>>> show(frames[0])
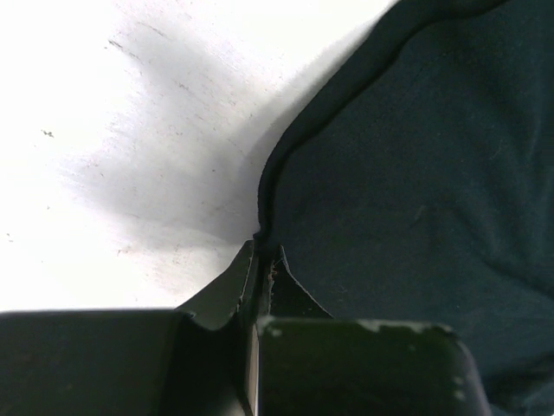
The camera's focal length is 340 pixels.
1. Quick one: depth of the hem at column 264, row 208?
14.3 centimetres.
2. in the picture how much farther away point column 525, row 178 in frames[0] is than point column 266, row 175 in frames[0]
3.1 centimetres.
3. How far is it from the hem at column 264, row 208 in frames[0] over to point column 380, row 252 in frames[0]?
7.1 centimetres.
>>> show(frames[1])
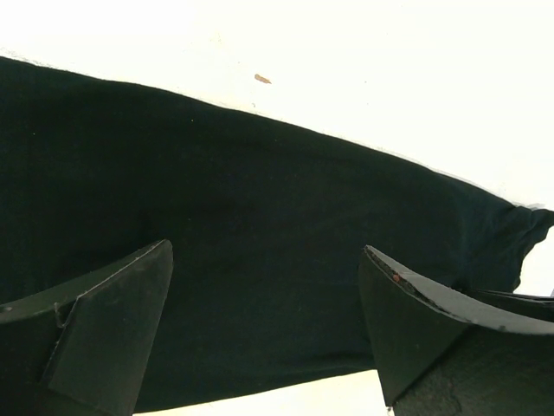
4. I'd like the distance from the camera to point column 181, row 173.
20.7 centimetres.
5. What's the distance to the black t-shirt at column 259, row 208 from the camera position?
24.3 centimetres.
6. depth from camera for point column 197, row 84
19.9 centimetres.
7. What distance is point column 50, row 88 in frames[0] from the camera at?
10.1 centimetres.
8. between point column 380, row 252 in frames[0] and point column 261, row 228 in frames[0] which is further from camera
Point column 380, row 252 in frames[0].
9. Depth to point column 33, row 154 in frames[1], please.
16.5 centimetres.
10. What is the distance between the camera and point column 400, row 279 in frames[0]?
19.0 centimetres.
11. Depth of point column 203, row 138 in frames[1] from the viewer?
20.7 centimetres.
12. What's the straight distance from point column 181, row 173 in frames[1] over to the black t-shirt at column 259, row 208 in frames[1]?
6.2 centimetres.
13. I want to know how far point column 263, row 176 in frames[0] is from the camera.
13.5 centimetres.
